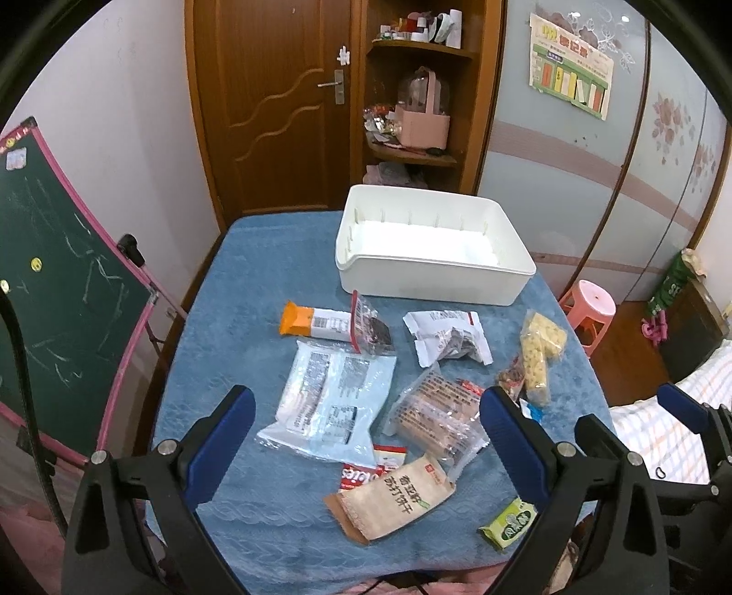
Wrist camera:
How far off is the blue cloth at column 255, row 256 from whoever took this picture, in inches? 20.1 inches
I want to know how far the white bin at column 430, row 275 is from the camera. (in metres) 0.395 metres
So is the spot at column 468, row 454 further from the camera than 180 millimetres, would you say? Yep
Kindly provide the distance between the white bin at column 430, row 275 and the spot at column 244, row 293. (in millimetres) 301 millimetres
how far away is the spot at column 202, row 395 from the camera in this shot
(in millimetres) 320 millimetres
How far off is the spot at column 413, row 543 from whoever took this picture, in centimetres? 21.4 centimetres
